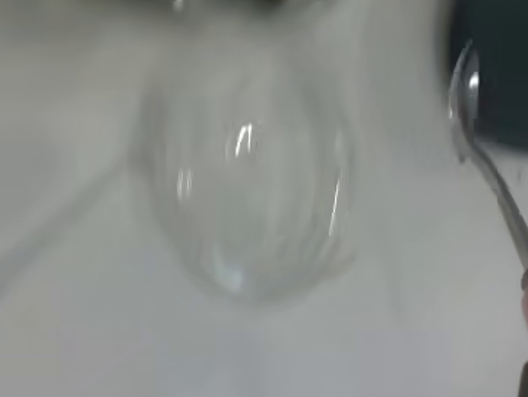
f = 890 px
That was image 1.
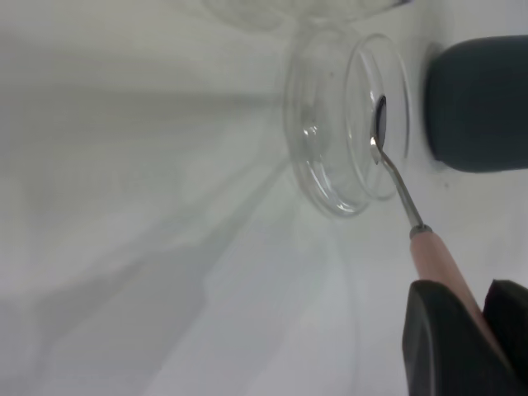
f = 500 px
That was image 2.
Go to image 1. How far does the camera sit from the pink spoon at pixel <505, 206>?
42.2 centimeters
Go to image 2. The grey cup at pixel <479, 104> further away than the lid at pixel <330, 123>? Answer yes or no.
yes
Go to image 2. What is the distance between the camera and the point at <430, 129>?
34.6 centimeters
